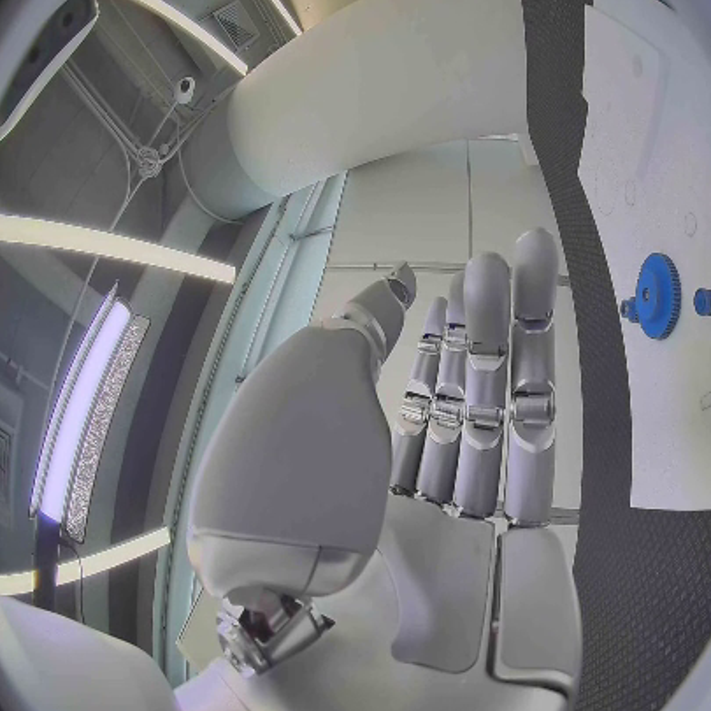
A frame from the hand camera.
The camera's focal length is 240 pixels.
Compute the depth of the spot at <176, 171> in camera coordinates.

1.40 metres

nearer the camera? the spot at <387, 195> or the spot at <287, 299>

the spot at <387, 195>

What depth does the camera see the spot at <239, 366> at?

1.78 metres

